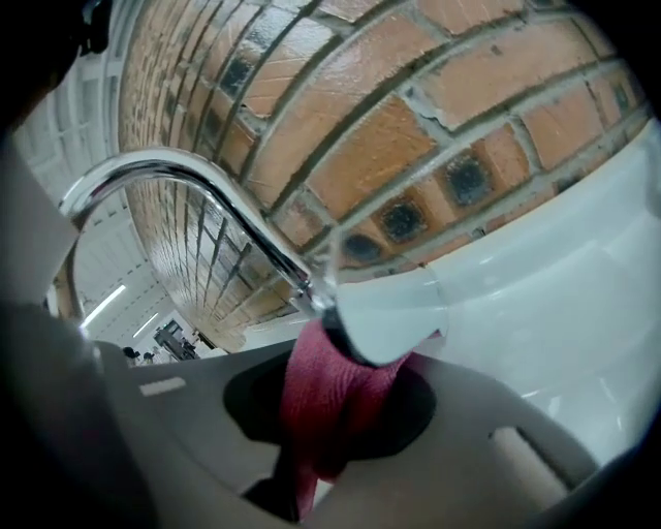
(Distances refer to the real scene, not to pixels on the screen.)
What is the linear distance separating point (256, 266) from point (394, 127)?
0.868ft

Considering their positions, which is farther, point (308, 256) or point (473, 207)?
point (308, 256)

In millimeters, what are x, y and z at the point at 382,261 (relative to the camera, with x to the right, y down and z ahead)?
(51, 0, 155)

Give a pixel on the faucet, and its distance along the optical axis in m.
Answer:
[210, 180], 0.081 m

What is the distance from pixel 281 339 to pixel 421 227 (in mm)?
320

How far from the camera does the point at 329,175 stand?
131 mm

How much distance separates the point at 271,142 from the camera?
13.0 cm

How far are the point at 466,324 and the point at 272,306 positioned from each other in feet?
1.064

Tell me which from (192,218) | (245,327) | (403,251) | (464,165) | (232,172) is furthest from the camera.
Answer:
(245,327)

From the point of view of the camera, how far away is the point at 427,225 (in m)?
0.121

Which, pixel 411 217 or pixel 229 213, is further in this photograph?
pixel 411 217

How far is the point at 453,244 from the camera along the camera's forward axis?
118 mm

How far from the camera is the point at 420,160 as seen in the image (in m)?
0.096

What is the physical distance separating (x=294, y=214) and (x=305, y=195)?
2.6 cm

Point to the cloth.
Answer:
(328, 404)

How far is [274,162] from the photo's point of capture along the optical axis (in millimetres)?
142

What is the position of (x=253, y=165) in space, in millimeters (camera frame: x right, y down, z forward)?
(-91, -111, 152)

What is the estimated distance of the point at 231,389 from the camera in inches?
1.65

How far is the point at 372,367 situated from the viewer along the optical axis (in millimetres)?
67
